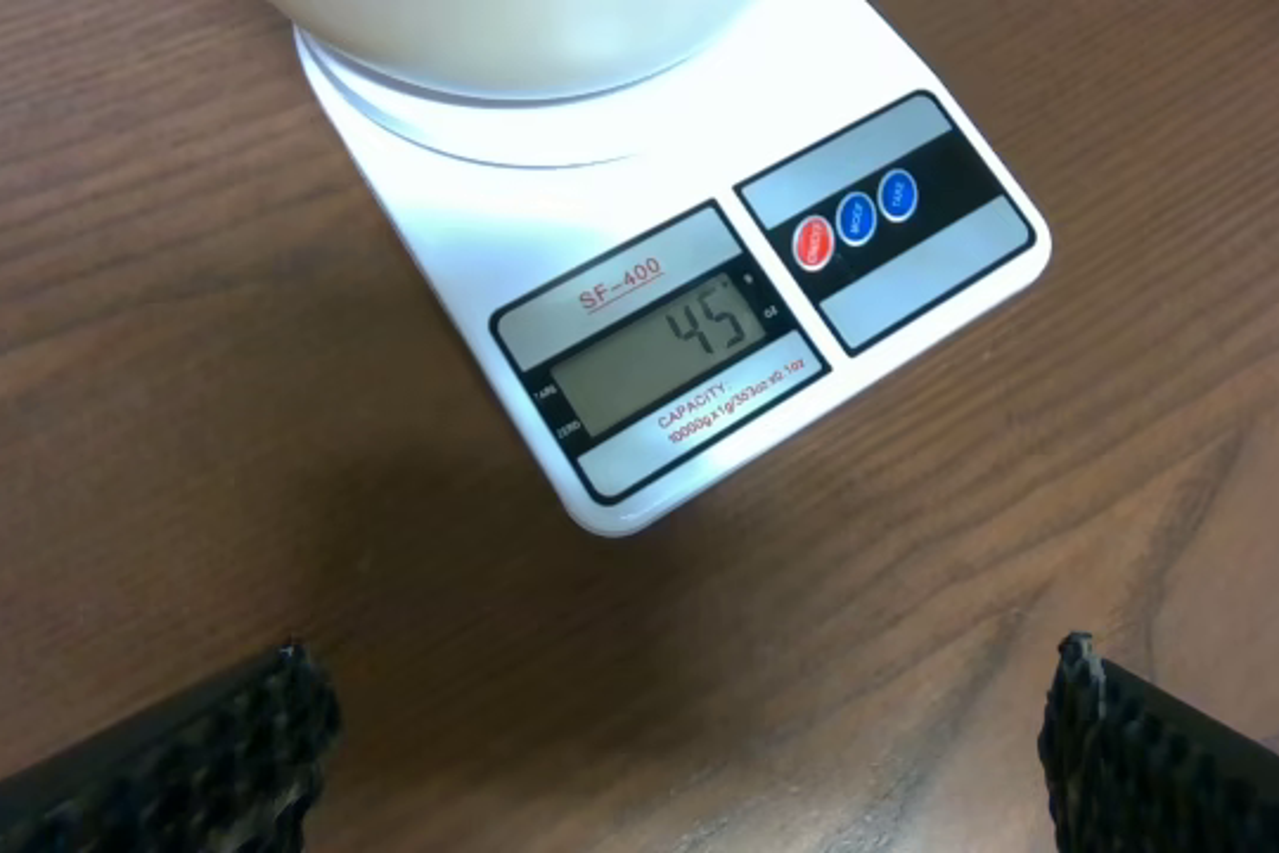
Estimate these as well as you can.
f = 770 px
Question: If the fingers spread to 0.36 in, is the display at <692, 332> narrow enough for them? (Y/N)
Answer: N

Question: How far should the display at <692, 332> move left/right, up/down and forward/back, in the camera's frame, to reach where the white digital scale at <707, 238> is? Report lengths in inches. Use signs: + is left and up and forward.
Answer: -0.1, +1.0, +0.3

